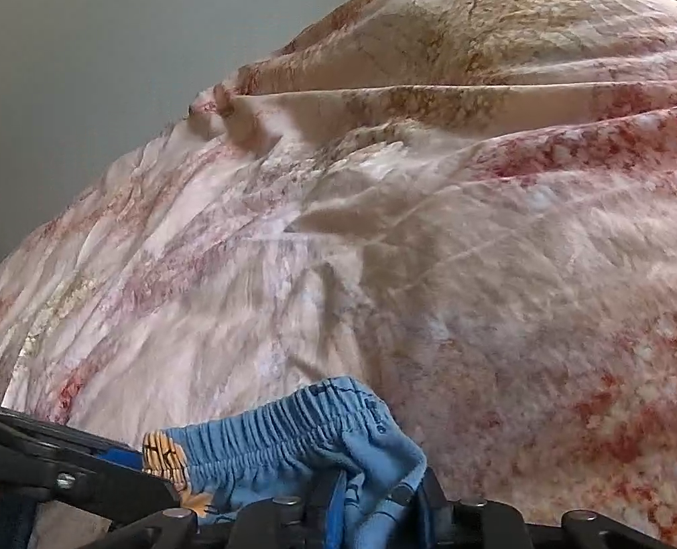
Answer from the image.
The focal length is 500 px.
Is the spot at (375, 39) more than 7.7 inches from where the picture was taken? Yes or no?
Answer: yes
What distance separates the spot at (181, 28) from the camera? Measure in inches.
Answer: 60.8 inches
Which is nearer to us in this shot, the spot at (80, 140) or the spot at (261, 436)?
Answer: the spot at (261, 436)
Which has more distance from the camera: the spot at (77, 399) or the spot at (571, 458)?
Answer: the spot at (77, 399)
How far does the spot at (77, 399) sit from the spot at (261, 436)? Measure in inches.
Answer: 8.8 inches
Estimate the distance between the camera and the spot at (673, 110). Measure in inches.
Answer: 6.3 inches
